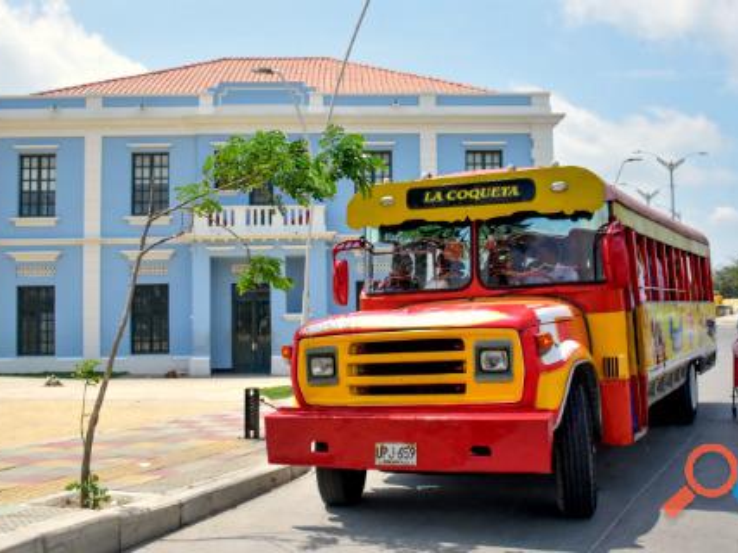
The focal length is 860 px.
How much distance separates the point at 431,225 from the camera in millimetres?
7771

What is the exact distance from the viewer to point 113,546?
6.21 m

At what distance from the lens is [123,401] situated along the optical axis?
59.3 ft

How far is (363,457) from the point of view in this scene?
6282mm

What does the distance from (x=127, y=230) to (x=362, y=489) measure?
22.6 m

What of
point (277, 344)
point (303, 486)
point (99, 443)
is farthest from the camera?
point (277, 344)

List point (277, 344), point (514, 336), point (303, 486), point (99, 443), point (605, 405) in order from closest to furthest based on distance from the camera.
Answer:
point (514, 336) < point (605, 405) < point (303, 486) < point (99, 443) < point (277, 344)

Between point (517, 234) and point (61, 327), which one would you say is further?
point (61, 327)

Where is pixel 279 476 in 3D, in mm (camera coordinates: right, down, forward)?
(-916, 2041, 8824)

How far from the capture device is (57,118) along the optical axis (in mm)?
28538

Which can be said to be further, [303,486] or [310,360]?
[303,486]

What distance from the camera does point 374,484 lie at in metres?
8.40

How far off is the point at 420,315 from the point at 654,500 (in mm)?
2673

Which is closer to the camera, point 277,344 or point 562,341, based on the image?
point 562,341

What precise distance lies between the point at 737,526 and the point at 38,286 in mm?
26190

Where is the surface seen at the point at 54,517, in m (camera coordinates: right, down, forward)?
(-2.26, 1.73, 6.28)

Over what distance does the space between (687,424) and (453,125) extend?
1817 cm

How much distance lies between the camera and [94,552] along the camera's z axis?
237 inches

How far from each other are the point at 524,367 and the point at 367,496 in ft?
8.52

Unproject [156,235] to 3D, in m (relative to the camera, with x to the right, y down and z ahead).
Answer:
(-7.04, -1.35, 28.82)

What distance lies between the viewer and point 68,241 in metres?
28.5

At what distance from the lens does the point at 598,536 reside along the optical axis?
6.04 meters

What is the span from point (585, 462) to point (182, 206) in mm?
3823
